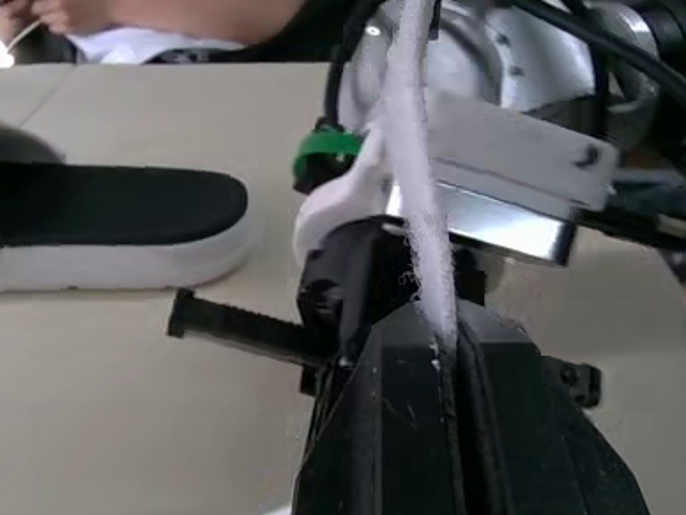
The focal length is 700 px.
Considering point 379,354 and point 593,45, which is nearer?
point 379,354

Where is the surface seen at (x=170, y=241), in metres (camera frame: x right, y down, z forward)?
(-0.078, -0.007, 0.319)

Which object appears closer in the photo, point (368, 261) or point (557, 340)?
point (368, 261)

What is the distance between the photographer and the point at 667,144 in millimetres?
287

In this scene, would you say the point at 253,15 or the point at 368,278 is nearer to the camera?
the point at 368,278

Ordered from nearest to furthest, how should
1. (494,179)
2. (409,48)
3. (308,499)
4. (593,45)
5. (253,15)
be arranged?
1. (308,499)
2. (409,48)
3. (494,179)
4. (593,45)
5. (253,15)

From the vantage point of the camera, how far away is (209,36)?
944 millimetres

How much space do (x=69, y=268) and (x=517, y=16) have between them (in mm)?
224

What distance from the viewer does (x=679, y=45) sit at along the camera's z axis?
0.263 meters

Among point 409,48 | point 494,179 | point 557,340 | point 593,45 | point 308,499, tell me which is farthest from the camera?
point 557,340

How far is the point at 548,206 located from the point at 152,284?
0.218 meters

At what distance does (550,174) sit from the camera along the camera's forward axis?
0.530 ft

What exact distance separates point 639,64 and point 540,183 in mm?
95

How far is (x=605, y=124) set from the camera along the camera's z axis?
0.803ft

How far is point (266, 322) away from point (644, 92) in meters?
0.168

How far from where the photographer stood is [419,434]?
0.064 m

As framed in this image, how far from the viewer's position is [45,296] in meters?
0.329

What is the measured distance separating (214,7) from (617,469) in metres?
0.960

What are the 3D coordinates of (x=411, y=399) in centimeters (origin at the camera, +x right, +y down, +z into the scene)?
(0.7, 1.4, 6.8)

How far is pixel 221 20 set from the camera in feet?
3.074

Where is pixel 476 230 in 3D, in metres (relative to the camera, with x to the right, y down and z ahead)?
(0.032, -0.006, 0.164)

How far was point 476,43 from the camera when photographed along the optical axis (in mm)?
218
